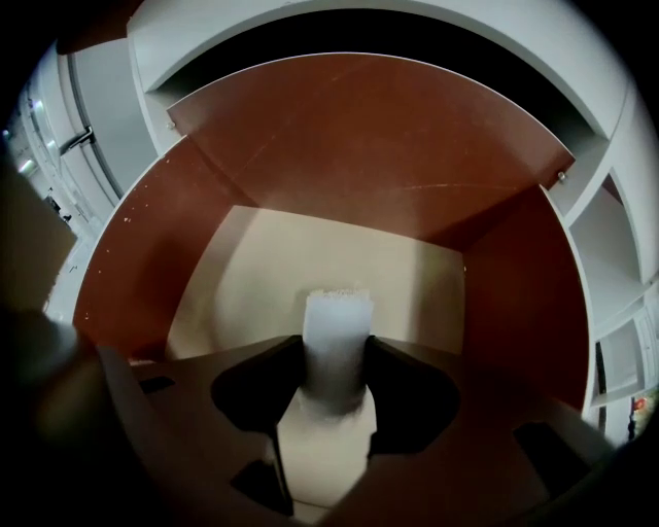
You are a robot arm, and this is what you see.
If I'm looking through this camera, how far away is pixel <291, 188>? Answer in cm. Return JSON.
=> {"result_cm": 12.4}
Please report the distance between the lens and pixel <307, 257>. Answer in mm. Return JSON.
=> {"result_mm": 138}
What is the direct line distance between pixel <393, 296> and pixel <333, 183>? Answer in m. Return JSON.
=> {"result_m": 0.099}
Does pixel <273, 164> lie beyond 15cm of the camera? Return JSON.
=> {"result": false}
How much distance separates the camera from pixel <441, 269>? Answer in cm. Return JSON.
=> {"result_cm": 12.3}
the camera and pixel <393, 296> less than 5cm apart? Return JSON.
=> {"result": false}
